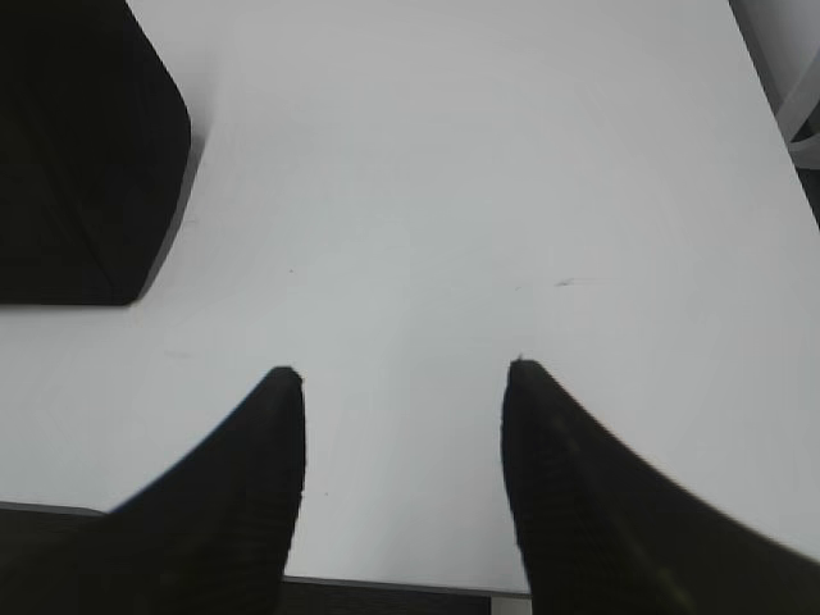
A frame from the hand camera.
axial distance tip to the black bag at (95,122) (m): 0.235
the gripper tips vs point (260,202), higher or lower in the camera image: lower
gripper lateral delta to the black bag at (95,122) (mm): 155 to the left
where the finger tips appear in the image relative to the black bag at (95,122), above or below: below
